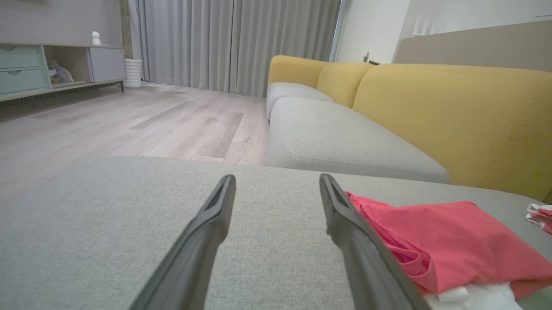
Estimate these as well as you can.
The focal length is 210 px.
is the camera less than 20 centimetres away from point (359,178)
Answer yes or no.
No.
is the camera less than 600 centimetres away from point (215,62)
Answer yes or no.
Yes.
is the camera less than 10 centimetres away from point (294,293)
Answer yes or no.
No.
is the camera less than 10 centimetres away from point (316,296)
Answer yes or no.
No.
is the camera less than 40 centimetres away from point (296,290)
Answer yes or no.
Yes.
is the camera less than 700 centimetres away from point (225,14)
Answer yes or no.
Yes.
